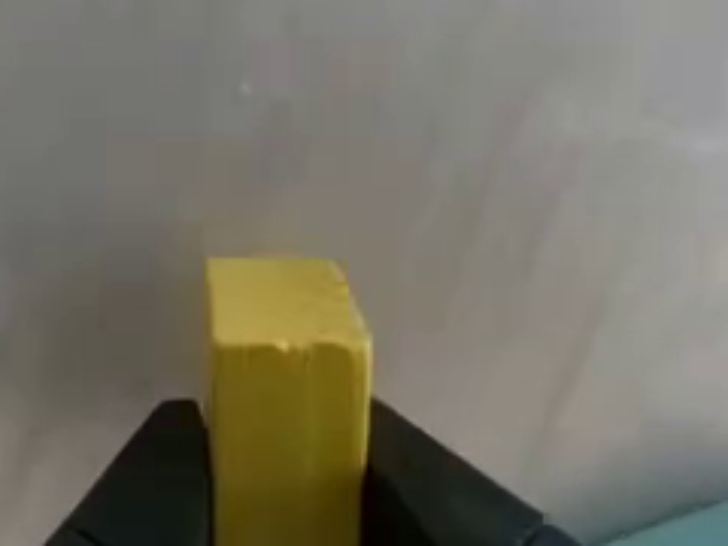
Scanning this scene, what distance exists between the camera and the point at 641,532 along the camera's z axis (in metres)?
0.148

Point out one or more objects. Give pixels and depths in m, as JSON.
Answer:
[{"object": "yellow block", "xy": [289, 368], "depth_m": 0.083}]

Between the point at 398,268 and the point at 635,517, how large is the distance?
55 mm

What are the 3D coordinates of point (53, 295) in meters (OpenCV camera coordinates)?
(-0.038, 0.003, 0.117)

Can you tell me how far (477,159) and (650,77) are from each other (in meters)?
0.024

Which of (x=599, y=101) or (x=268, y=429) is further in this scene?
(x=599, y=101)

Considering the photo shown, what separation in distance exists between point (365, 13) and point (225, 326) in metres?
0.049

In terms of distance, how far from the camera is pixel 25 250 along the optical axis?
114 mm

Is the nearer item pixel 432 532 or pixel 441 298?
pixel 432 532

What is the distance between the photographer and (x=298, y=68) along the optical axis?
0.118 m

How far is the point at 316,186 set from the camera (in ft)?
0.405

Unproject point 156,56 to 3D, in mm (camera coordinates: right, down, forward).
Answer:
(-24, -25, 113)

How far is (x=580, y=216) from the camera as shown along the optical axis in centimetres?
13.6

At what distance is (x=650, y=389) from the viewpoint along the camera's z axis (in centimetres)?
14.7

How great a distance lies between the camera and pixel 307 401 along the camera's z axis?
84 millimetres

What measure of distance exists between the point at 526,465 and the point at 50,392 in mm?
67

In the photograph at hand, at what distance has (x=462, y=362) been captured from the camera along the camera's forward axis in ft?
0.449

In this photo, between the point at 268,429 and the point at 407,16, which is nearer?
the point at 268,429
